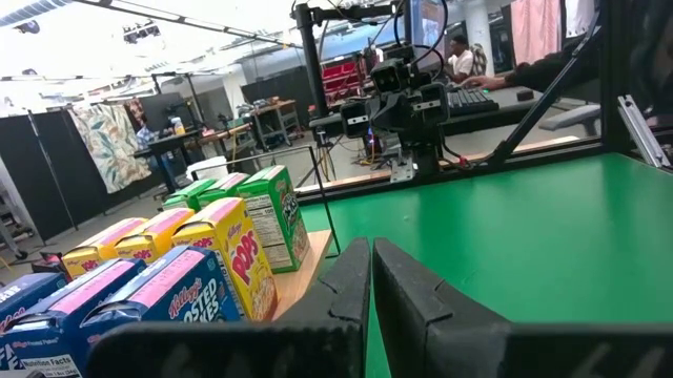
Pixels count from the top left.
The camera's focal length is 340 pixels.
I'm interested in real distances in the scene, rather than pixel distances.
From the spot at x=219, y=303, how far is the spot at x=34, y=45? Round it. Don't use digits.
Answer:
Six hundred fifteen centimetres.
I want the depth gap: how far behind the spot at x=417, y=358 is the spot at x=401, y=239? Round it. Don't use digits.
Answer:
Forty-seven centimetres.
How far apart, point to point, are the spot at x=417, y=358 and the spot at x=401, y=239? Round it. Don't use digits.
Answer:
Forty-eight centimetres.
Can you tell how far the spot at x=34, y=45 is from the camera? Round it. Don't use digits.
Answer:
Four hundred forty-seven centimetres.
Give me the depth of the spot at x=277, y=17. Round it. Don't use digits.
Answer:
Five hundred nine centimetres.
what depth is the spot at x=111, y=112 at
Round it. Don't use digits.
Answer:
Five hundred forty-nine centimetres.
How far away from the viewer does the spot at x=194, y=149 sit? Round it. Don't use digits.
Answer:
Four hundred fifty-four centimetres.
